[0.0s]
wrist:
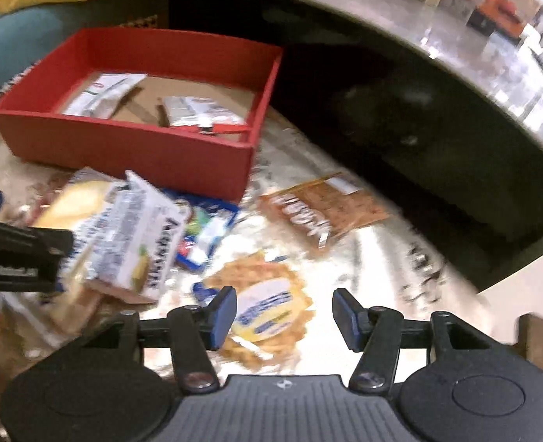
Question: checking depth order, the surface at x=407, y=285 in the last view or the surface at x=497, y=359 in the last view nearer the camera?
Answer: the surface at x=497, y=359 in the last view

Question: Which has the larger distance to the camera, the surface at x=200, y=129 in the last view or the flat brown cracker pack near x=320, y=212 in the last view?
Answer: the flat brown cracker pack near x=320, y=212 in the last view

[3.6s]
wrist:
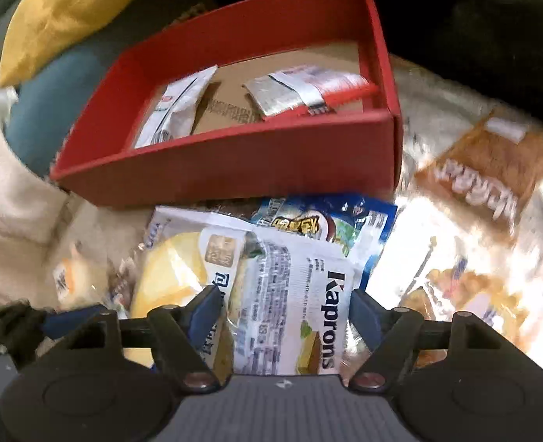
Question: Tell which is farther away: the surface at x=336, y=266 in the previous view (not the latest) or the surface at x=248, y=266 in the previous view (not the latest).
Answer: the surface at x=336, y=266 in the previous view (not the latest)

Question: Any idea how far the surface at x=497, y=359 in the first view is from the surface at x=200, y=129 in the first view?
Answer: 22.5 centimeters

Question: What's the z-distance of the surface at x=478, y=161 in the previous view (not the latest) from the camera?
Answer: 23.3 centimeters

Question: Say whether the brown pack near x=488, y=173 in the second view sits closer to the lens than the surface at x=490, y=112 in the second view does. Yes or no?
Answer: yes

